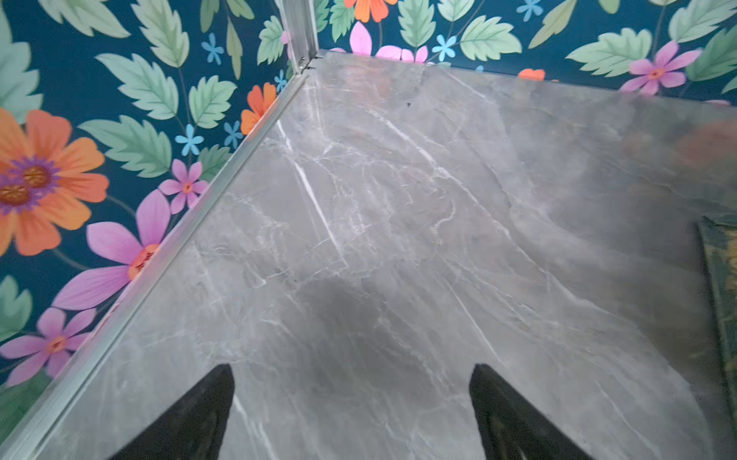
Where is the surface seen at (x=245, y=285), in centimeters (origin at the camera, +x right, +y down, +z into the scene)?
(-9.2, 4.2, 21.5)

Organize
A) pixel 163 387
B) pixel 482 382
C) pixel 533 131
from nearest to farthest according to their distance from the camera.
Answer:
1. pixel 482 382
2. pixel 163 387
3. pixel 533 131

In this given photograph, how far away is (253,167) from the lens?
0.954ft

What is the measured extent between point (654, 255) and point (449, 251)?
16.0 centimetres

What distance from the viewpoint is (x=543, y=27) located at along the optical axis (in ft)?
1.031

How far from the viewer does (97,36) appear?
0.203 metres

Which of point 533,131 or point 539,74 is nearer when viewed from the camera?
point 533,131

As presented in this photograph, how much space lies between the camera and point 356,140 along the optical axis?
0.297 meters

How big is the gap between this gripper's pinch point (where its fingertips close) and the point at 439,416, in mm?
101

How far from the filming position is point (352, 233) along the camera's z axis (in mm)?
233

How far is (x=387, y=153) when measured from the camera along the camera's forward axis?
282mm

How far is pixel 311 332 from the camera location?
0.191 meters

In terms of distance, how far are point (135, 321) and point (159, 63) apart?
22.3 centimetres

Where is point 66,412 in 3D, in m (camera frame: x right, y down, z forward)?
(-0.197, 0.116, 0.174)

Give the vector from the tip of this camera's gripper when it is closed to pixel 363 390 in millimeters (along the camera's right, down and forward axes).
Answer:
(5, 48, 75)

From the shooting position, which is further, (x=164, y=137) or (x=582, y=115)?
(x=582, y=115)

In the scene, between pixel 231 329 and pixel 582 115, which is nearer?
pixel 231 329

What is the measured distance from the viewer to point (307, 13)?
0.388m

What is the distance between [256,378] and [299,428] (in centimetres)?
4.2

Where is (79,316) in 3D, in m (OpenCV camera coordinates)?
(-0.249, 0.071, 0.231)

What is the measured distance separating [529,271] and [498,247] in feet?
0.091

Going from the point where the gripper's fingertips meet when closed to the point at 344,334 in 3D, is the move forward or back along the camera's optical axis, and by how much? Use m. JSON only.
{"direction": "forward", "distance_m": 0.094}

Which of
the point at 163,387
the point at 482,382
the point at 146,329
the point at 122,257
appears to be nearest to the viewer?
the point at 482,382

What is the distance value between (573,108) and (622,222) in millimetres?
155

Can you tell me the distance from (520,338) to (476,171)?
15.1cm

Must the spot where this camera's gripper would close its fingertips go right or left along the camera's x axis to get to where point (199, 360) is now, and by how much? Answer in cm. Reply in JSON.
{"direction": "left", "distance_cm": 11.3}

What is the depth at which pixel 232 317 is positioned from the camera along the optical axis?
7.95 inches
